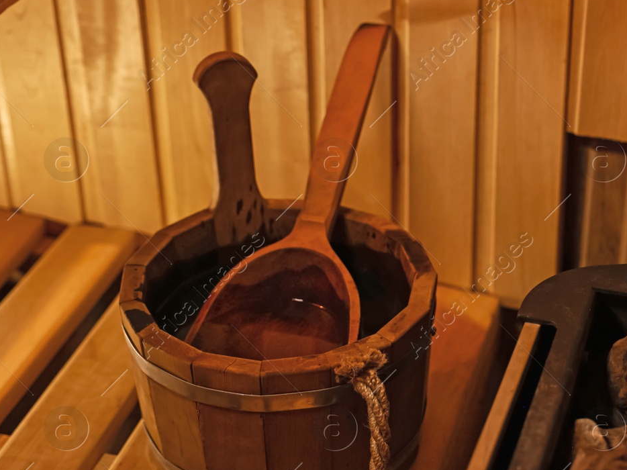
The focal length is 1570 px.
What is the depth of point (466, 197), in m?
1.479
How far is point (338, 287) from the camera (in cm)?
133.0
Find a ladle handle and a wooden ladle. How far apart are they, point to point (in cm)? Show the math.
Ladle handle: at (343, 124), depth ≈ 136.1 cm
Wooden ladle: at (302, 260), depth ≈ 133.8 cm
Difference across the image ≈ 12.2 cm
Depth difference = 136.1 - 133.8 = 2.3 cm
Total distance = √(difference across the image² + depth difference²) = √(12.2² + 2.3²) = 12.4 cm
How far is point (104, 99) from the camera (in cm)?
153.1
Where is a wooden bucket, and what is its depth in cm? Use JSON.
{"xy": [274, 399], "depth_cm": 120.2}
